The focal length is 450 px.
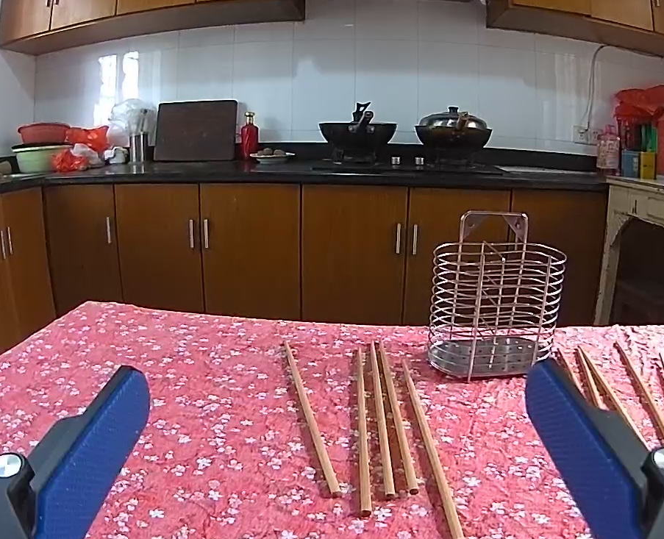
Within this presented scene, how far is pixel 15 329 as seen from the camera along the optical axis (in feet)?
5.005

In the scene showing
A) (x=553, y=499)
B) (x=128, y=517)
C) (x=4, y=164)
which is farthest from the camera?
(x=4, y=164)

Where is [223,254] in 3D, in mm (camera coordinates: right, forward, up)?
(-405, 1672, 53)

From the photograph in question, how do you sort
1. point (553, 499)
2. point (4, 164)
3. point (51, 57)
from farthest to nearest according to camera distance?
1. point (51, 57)
2. point (4, 164)
3. point (553, 499)

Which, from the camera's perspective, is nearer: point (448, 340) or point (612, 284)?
point (448, 340)

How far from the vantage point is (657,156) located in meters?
1.692

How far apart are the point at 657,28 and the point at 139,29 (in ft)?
8.315

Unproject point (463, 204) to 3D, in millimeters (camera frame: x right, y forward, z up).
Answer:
(470, 1561, 227)

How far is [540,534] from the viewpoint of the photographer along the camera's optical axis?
24.5 cm

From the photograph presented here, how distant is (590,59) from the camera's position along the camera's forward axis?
187.4 centimetres

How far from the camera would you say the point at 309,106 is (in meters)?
2.062

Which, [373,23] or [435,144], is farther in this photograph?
[373,23]

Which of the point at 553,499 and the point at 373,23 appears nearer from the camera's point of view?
the point at 553,499

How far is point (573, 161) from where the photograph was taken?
2.007 metres

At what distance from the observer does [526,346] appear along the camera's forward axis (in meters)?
0.511

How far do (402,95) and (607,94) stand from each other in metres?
1.108

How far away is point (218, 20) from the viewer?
74.49 inches

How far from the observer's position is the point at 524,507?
0.275 m

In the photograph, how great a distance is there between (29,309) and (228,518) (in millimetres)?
1822

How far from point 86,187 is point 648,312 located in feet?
6.946

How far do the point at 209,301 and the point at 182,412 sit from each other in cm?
137.9

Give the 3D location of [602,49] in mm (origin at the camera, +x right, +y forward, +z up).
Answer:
(1415, 1851, 1120)

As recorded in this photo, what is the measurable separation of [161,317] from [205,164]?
4.707 feet
